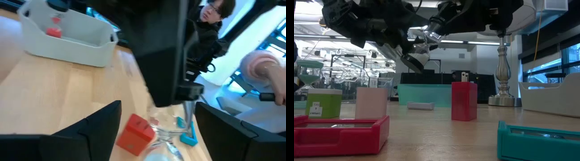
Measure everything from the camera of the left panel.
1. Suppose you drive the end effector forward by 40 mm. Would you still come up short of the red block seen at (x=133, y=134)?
yes
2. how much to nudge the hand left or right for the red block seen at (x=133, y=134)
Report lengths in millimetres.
26 mm left
